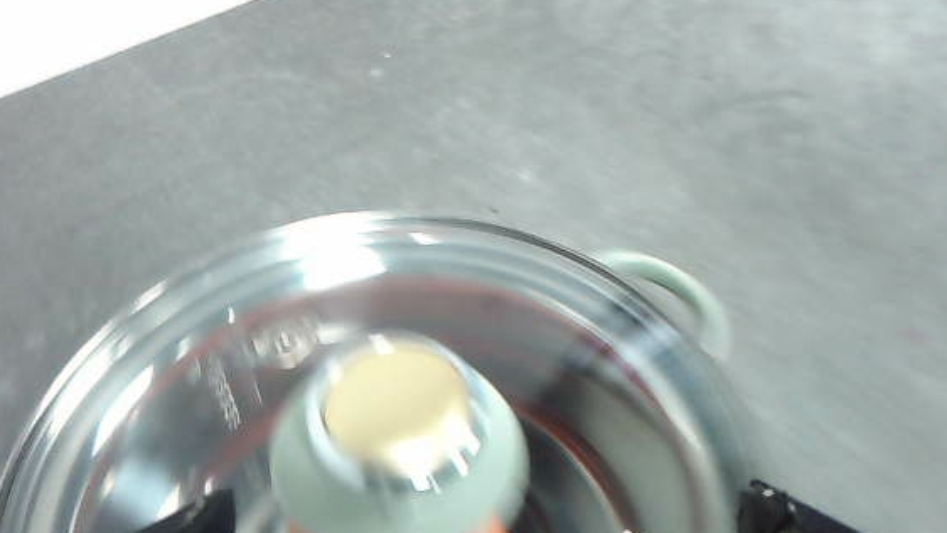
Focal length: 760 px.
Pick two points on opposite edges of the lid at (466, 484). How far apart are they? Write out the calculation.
Physical size ≈ 24.4 cm
Edges: (2, 484), (743, 484)
Size in pixels = 743 - 2 = 741 px
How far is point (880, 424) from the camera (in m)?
0.43
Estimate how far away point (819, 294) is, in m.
0.48
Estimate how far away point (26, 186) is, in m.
0.49
